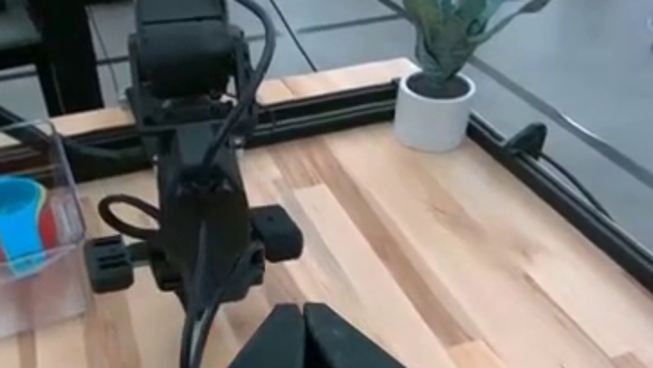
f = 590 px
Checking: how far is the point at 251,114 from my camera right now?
391 mm

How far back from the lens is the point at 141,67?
381 mm

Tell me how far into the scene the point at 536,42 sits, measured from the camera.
3309 mm

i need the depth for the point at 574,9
3701 mm

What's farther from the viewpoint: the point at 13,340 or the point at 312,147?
The point at 312,147

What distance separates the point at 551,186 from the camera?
730 mm

